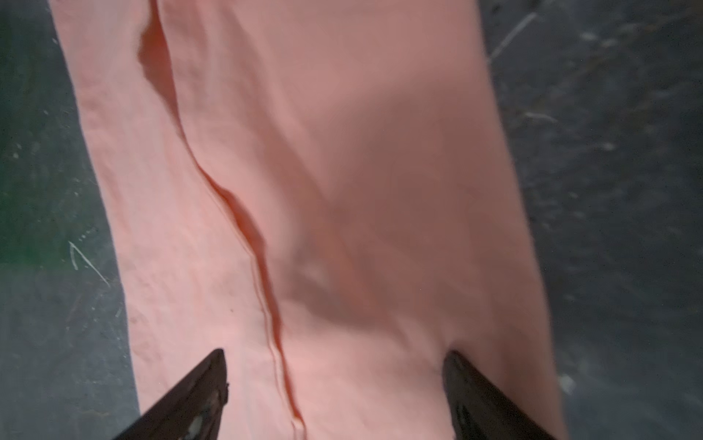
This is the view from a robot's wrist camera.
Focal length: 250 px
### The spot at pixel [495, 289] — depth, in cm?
8.8 cm

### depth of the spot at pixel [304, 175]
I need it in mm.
112 mm

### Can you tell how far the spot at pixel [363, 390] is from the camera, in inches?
4.4 in

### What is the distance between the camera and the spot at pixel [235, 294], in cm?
13.6 cm

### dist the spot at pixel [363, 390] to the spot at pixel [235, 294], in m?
0.080 m

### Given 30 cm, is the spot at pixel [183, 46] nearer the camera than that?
Yes

